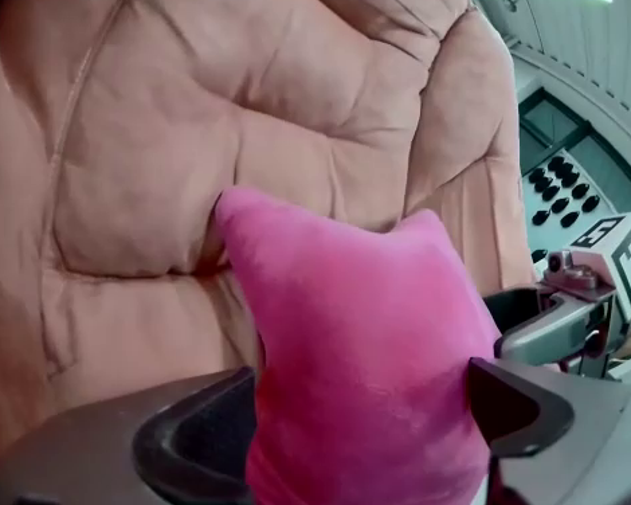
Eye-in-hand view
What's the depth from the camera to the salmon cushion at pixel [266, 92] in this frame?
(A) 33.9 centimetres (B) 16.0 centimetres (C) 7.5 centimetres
B
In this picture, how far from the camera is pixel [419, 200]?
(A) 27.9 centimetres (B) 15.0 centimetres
A
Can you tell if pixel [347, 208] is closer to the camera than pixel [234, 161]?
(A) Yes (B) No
B
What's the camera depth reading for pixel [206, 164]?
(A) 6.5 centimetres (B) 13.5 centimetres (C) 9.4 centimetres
B
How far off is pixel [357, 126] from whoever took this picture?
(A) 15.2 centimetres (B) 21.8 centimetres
B
